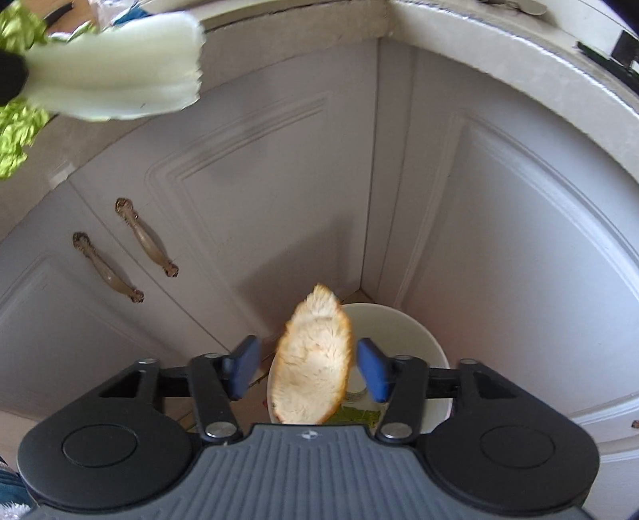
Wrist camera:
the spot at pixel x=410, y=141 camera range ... 363 millimetres
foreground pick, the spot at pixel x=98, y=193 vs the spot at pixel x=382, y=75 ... the spot at pixel x=98, y=193
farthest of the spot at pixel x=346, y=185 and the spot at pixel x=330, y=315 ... the spot at pixel x=346, y=185
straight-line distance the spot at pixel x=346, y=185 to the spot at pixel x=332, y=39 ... 277 millimetres
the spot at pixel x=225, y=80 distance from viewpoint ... 175 millimetres
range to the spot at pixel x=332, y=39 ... 195 millimetres
